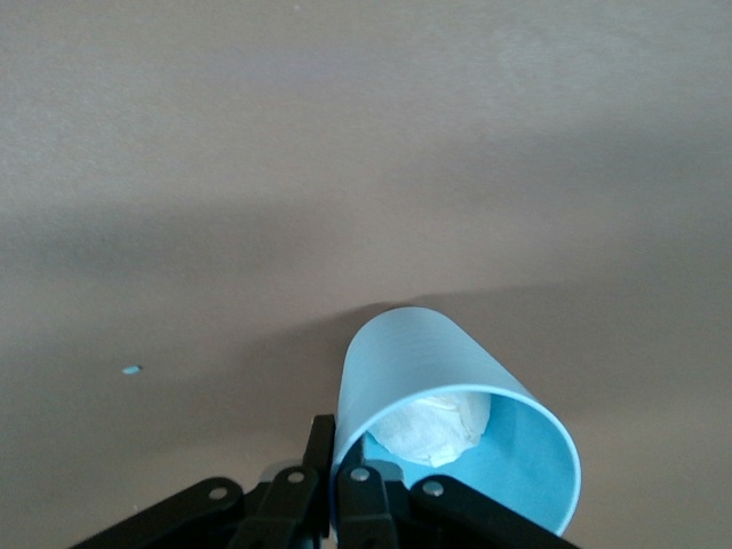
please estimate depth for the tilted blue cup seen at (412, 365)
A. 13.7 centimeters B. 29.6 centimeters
A.
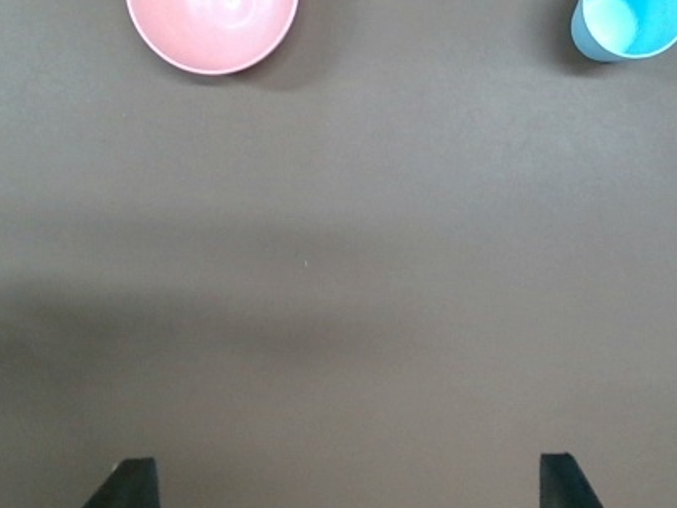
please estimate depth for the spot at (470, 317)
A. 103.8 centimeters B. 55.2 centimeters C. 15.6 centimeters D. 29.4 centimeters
B.
